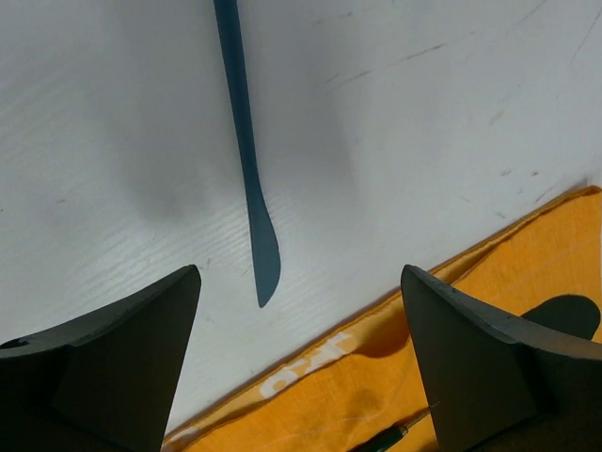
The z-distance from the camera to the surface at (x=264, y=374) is 22.9 cm.
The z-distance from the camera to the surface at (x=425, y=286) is 12.1 cm.
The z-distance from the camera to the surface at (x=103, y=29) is 13.1 cm.
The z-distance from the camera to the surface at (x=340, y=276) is 21.1 cm.
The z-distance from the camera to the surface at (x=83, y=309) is 17.6 cm.
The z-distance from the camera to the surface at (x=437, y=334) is 11.0 cm.
